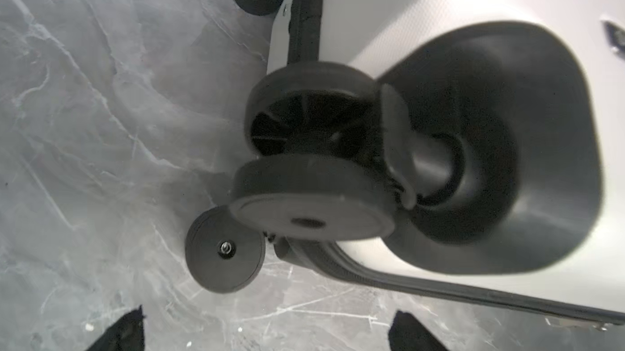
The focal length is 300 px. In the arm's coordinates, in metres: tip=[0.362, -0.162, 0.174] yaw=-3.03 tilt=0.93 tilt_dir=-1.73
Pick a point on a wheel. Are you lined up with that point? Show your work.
Wheel: pixel (226, 249)
Spot straight below the gripper: (198, 315)
Error right in the picture ≈ 0.011 m
Error up in the picture ≈ 0.041 m
Picture right, in the arm's axes = (cos(yaw), sin(yaw)) = (cos(-3.03), sin(-3.03)) = (-0.994, -0.111)
Picture up, in the arm's axes = (-sin(yaw), cos(yaw)) = (0.111, -0.994)
Move = error right · picture right + error up · picture up = 0.011 · (-0.994, -0.111) + 0.041 · (0.111, -0.994) = (-0.006, -0.042) m
Goal = tip + move = (0.362, -0.162) + (-0.006, -0.042) = (0.356, -0.204) m
Length of the move = √((-0.006)² + (-0.042)²) = 0.042 m
Lined up (within 0.02 m)? 0.042 ≥ 0.02, so no
